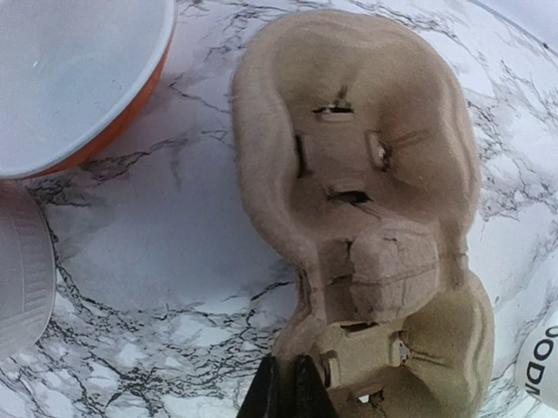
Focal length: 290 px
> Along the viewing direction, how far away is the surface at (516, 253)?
~18.0 cm
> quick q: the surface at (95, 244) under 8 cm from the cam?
no
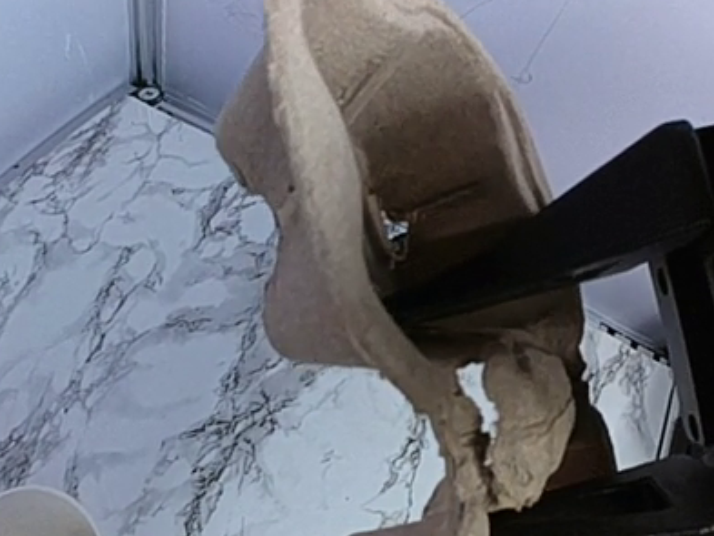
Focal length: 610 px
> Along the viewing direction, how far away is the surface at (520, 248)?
~11.4 cm
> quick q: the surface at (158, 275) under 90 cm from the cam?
yes
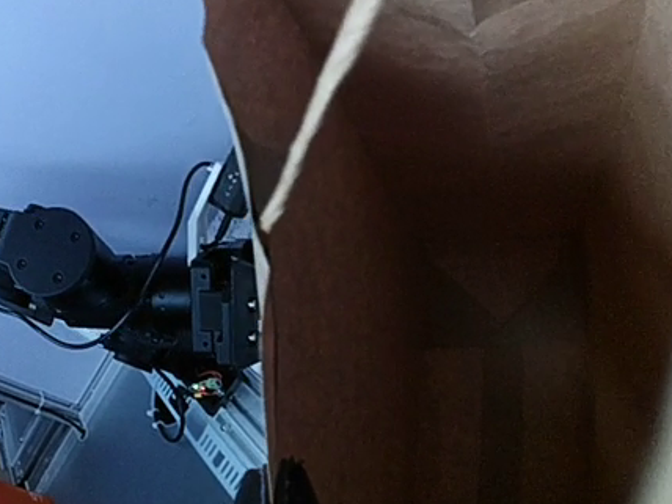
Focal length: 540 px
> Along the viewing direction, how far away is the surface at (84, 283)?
~29.6 cm
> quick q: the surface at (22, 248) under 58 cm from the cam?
yes
